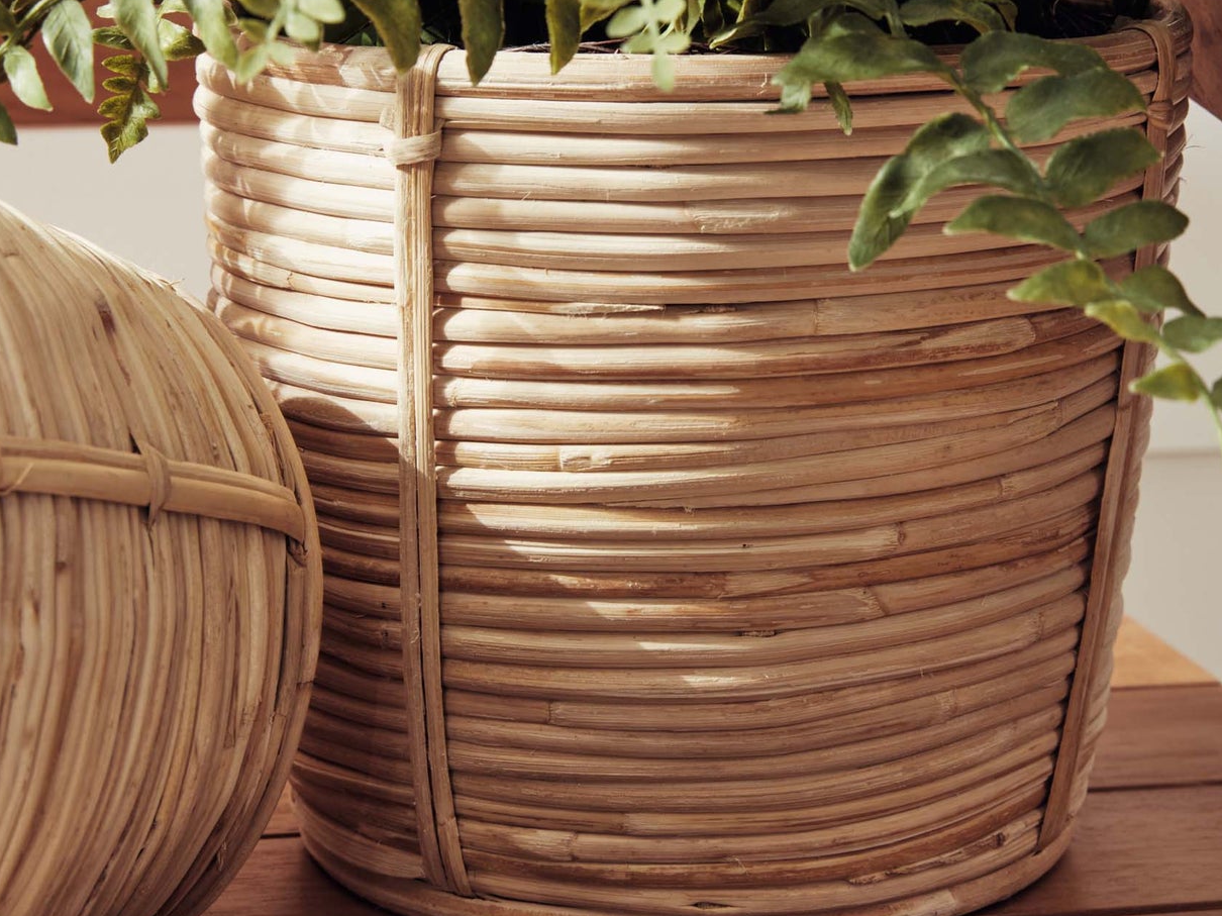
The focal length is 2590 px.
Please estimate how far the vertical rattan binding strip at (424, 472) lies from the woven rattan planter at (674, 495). roughly 3.0 inches
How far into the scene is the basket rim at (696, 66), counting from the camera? roughly 29.1 inches
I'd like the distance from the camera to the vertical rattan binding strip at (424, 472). roughly 30.6 inches
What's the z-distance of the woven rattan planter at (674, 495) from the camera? roughly 30.0 inches
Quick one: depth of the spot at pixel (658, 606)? roughly 30.3 inches
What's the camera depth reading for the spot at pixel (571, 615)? roughly 30.5 inches
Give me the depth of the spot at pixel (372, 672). roughly 31.8 inches
